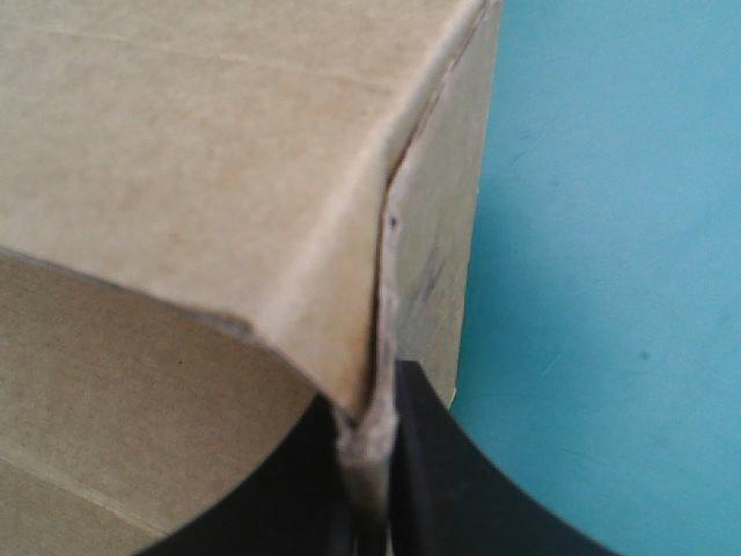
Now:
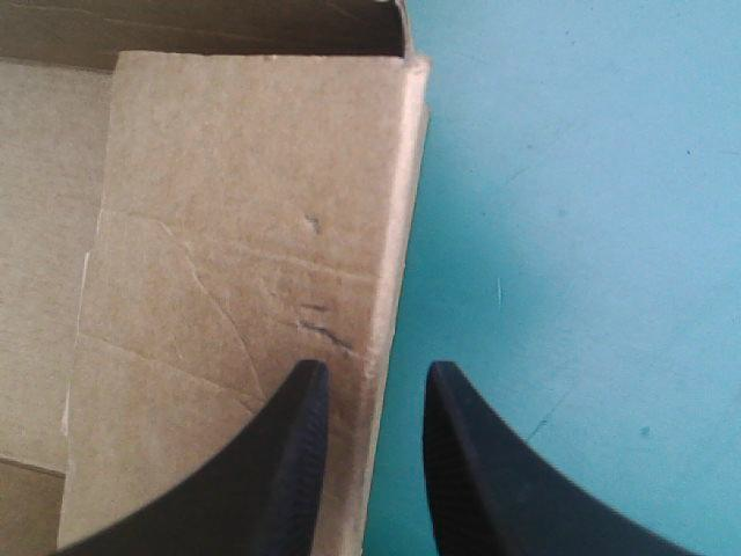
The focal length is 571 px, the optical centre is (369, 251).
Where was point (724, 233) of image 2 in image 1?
[685, 193]
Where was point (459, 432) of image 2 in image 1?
on the gripper
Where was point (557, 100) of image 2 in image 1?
[545, 106]
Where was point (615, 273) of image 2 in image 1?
[602, 231]
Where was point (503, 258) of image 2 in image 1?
[514, 226]
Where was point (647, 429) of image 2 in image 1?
[643, 356]
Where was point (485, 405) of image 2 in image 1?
on the gripper
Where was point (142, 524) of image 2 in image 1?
on the gripper
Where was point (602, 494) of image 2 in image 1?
[611, 414]
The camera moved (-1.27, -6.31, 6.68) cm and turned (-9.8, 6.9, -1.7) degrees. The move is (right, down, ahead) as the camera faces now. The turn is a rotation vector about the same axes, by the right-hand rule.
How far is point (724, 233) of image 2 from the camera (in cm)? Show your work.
Match in image 1: (685, 193)
Lens distortion: small
Corrected for the turn = (685, 193) rotated by (9.8, -6.9, 1.7) degrees = (611, 106)
Disparity in y = 106 - 233 = -127 px
Pixels from centre = 106 - 251 = -145 px
Depth = (focal length · move down - pixels from centre · move ahead) / disparity = (571 · (-6.31) - (-145) · 6.68) / (-127) = (-3603.01 - (-968.6)) / (-127) = -2634.41 / (-127) = 20.7 cm
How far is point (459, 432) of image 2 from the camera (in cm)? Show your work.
Match in image 1: it moves with the camera, so can't triangulate
Estimated depth ≈ 8.9 cm
